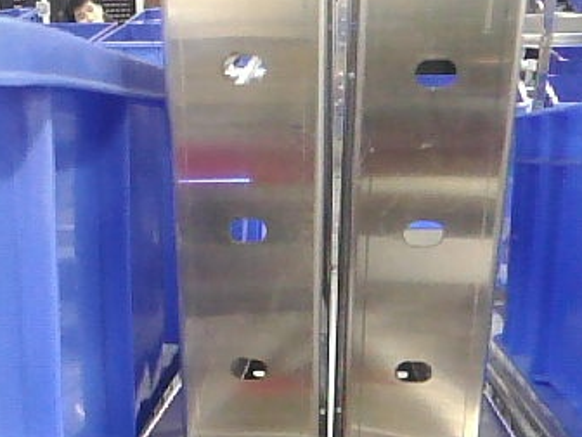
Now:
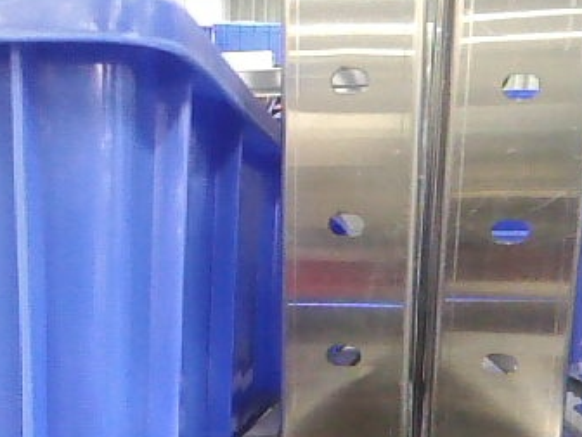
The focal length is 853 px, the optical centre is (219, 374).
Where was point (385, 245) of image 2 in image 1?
[289, 253]
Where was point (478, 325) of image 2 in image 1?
[392, 332]
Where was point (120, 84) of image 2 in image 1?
out of view
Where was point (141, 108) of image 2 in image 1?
out of view
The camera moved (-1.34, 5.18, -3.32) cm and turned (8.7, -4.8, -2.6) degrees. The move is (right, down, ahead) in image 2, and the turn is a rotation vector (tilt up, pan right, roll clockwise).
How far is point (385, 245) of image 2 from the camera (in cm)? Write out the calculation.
In image 1: (289, 253)
Lens distortion: small
Without the rotation = (289, 253) rotated by (-8.7, 4.8, 2.6) degrees = (363, 388)
Shift in y = 388 - 245 = 143 px
Pixels from centre = 388 - 374 = 14 px
Depth = (focal length * move down - pixels from centre * move ahead) / shift = (853 * 5.18 - 14 * (-3.32)) / 143 = (4418.54 - (-46.48)) / 143 = 4465.02 / 143 = 31.2 cm
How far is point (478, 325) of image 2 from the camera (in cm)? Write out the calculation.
In image 1: (392, 332)
Lens distortion: small
Without the rotation = (392, 332) rotated by (-8.7, 4.8, 2.6) degrees = (468, 472)
Shift in y = 472 - 325 = 147 px
Pixels from centre = 472 - 374 = 98 px
Depth = (focal length * move down - pixels from centre * move ahead) / shift = (853 * 5.18 - 98 * (-3.32)) / 147 = (4418.54 - (-325.36)) / 147 = 4743.9 / 147 = 32.3 cm
